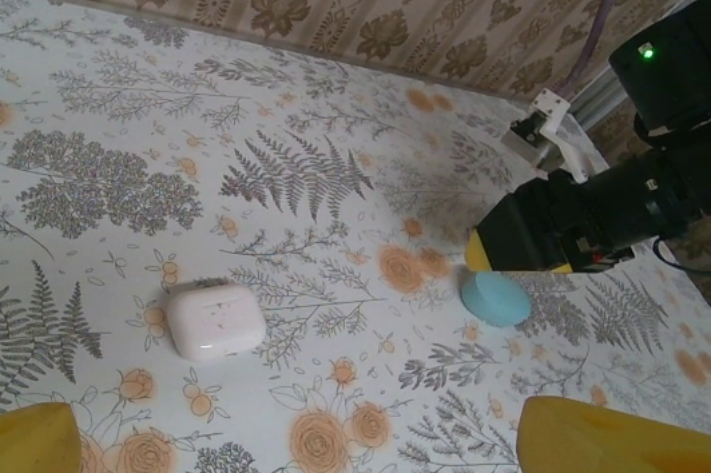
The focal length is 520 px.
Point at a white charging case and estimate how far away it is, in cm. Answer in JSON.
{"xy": [219, 320], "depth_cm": 31.5}
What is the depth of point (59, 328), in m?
0.292
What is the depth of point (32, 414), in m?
0.084
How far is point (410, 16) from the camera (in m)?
0.615
